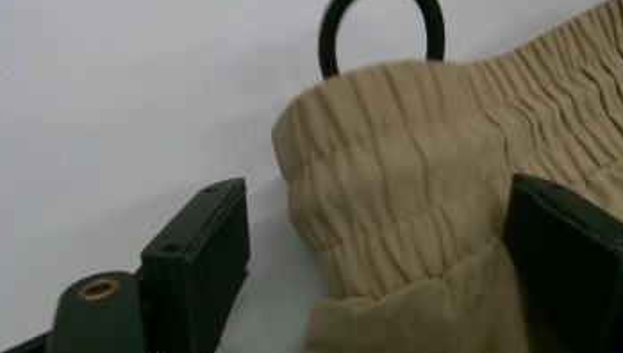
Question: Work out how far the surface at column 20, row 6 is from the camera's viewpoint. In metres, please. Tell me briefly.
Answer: The z-distance from the camera to the surface at column 20, row 6 is 0.159m.

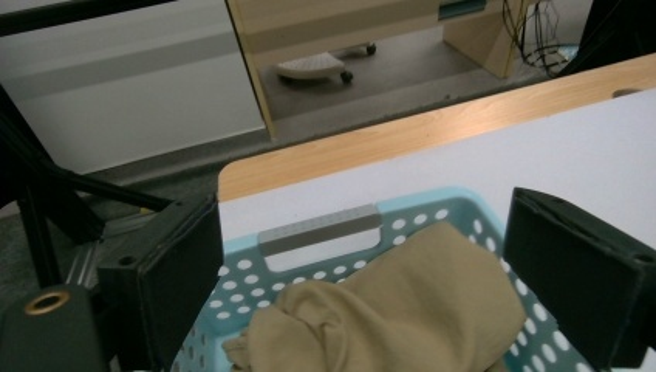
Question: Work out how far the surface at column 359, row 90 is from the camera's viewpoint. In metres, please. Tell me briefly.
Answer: The z-distance from the camera to the surface at column 359, row 90 is 1.708m.

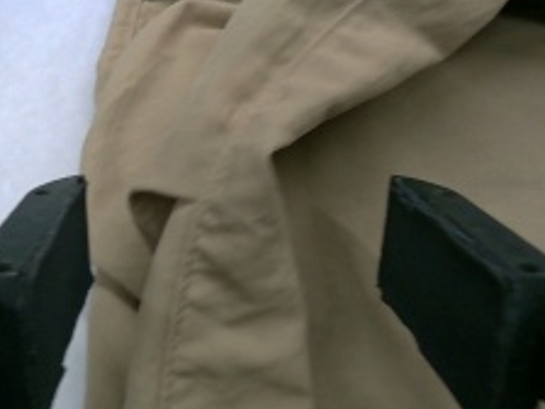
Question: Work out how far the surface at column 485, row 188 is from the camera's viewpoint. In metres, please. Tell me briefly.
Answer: The z-distance from the camera to the surface at column 485, row 188 is 0.180m.

